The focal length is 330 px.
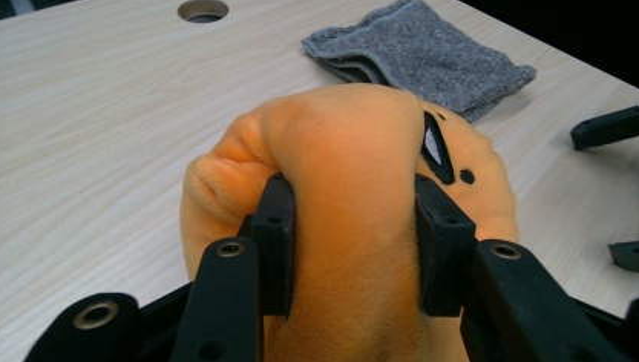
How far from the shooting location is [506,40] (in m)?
0.346

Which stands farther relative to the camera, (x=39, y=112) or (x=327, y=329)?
(x=39, y=112)

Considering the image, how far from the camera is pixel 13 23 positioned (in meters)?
0.298

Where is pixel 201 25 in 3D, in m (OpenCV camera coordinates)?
(-0.114, -0.150, 0.319)

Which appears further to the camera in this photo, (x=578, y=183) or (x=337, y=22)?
(x=337, y=22)

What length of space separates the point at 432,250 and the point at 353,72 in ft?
0.745

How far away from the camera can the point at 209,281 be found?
2.36 inches

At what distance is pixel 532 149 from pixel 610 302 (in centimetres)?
11.5

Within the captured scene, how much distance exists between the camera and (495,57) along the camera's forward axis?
0.927 ft

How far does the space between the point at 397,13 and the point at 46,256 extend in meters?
0.330

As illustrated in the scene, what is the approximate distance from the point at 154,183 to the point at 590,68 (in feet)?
1.342

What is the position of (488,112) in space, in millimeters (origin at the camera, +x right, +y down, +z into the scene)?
(139, -56, 274)

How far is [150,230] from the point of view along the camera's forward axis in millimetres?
190

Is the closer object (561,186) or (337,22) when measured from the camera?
(561,186)

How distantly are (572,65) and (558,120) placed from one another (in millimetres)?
97

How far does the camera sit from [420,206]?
0.084 meters

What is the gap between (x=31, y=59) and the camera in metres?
0.271

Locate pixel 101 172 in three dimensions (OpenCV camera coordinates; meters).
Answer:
(-0.139, -0.005, 0.210)

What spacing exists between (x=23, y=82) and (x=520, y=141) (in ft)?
1.270

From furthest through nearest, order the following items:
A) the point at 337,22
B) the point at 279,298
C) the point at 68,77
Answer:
the point at 337,22 → the point at 68,77 → the point at 279,298

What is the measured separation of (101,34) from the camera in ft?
0.979

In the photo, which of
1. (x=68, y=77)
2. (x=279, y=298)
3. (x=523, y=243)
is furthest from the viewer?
(x=68, y=77)

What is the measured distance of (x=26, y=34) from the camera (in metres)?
0.290
